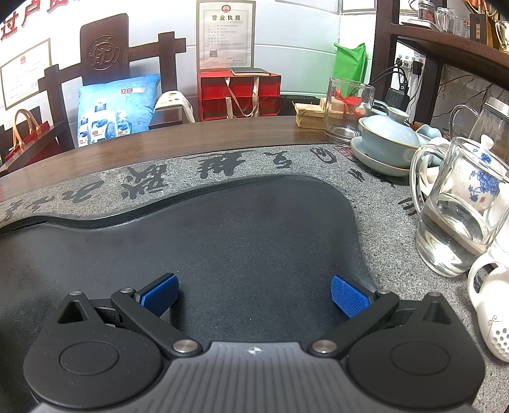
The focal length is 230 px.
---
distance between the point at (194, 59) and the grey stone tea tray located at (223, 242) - 1264 millimetres
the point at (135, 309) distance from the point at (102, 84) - 1139 millimetres
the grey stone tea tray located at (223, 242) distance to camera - 181 millimetres
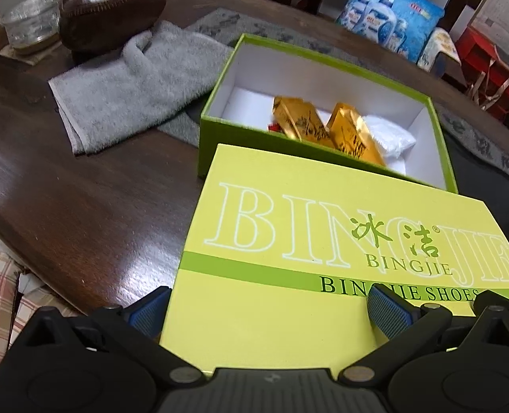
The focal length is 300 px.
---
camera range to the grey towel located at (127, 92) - 386 millimetres
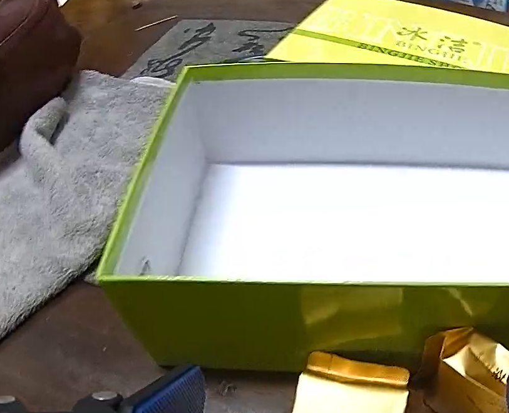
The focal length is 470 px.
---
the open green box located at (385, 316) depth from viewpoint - 202 millimetres
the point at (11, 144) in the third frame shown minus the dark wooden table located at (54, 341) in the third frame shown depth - 140 millimetres
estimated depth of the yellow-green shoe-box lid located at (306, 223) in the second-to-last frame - 179 millimetres
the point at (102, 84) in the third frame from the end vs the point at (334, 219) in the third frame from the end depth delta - 563 millimetres
